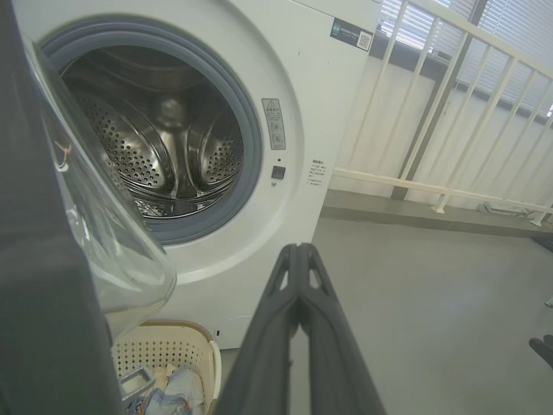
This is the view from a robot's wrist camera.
Input: Along the viewing direction, how far away is the point at [185, 343], in mm? No need to be exact.
Output: 567 mm.
Input: In the actual world, the point at [542, 26] is how far from the point at [377, 200], in mm? No need to be exact.
Output: 1148 mm.
Input: How far away from the viewer does the point at [377, 200] sit, in mm? No need to be exact.
Output: 1603 mm.
Input: I'd like to know how much farther the point at [364, 187] is than the point at [198, 299] from where the camera is. Report lengths in mm. No need to be exact.
Output: 1061 mm.
